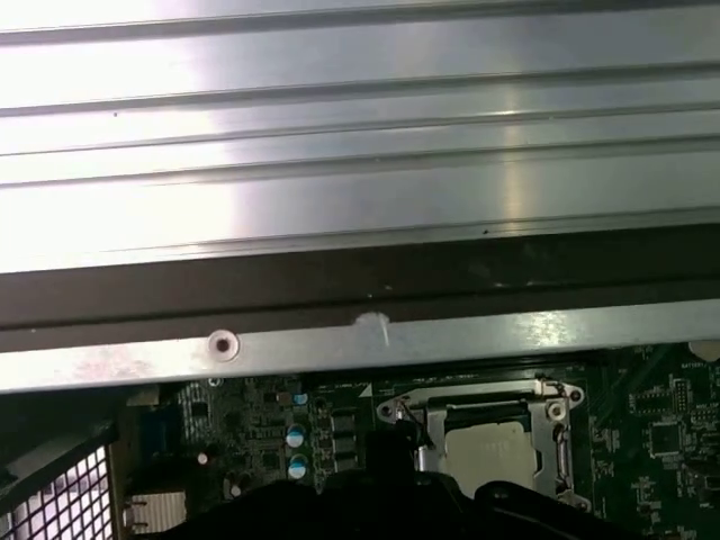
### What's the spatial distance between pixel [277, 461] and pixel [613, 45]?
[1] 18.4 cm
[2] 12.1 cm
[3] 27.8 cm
[3] 27.8 cm

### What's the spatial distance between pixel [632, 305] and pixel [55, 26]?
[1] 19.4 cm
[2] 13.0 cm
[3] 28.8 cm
[3] 28.8 cm

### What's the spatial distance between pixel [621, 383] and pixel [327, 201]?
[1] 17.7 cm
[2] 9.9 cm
[1] 17.7 cm

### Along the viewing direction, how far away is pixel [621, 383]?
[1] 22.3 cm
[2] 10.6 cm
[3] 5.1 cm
[1] 22.3 cm

